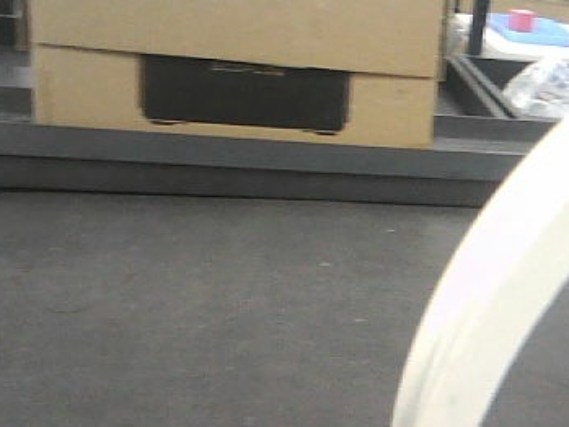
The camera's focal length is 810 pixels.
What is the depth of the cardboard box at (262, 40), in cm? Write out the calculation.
Real size ≈ 47.0 cm
Opposite edges: (30, 21), (439, 56)
Size in pixels = sqrt((439 - 30)^2 + (56 - 21)^2) = 410 px
Distance from the camera = focal length * real size / size in pixels = 810 * 47.0 / 410 = 92.9 cm
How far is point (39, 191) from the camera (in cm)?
92.7
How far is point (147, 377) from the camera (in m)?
0.64
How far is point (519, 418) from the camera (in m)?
0.65
